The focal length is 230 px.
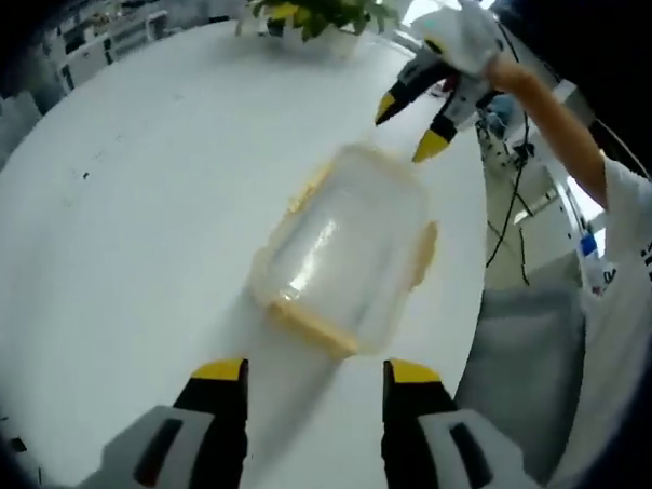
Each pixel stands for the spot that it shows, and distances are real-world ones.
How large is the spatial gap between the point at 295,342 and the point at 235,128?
0.28m

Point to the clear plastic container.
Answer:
[348, 248]

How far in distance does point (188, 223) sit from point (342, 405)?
237 millimetres

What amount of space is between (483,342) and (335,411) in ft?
0.83

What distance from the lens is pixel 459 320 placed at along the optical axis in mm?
259

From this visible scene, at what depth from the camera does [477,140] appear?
57.6 cm

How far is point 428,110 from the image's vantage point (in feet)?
1.69

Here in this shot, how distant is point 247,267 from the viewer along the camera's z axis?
0.673 feet

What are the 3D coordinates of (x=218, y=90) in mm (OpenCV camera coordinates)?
(-186, -279, 303)

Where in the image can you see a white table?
[116,203]

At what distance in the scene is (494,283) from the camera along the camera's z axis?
148.8cm

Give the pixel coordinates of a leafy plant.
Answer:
(322, 4)

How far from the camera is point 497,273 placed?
1545mm

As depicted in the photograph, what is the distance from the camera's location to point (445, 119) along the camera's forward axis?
0.20 metres

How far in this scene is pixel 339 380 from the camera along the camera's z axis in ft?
0.61

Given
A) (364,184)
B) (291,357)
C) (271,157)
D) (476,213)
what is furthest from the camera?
(476,213)

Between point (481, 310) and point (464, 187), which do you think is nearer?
point (481, 310)

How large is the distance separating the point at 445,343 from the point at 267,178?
297mm

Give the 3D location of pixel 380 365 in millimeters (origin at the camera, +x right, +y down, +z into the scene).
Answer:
(57, 123, 205)

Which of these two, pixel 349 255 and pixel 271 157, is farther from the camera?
pixel 271 157
